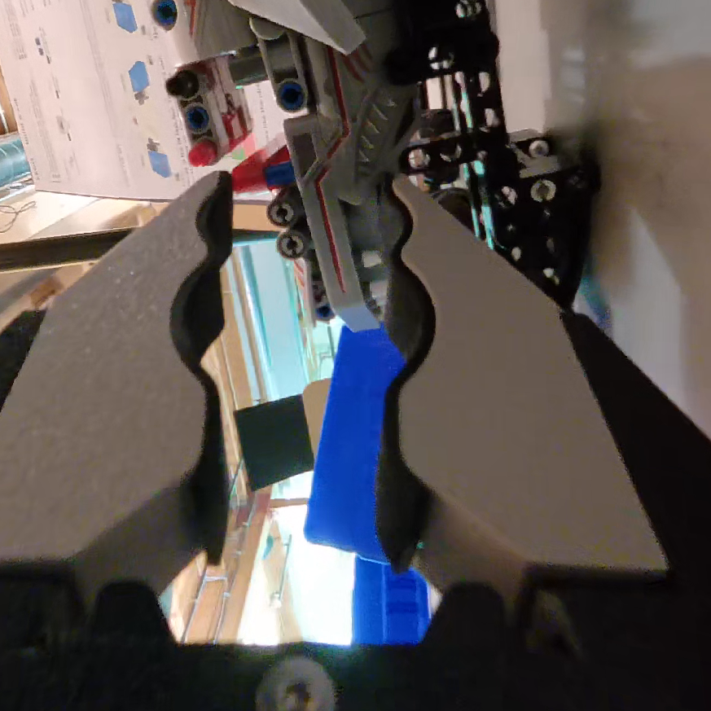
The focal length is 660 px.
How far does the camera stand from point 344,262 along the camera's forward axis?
0.486 feet

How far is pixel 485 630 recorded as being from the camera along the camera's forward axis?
0.063 metres

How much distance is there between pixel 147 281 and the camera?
9.8 centimetres

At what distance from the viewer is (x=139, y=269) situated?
0.328 feet

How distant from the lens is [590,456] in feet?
0.261

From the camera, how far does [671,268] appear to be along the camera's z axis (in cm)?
11.0

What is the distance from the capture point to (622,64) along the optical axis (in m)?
0.115
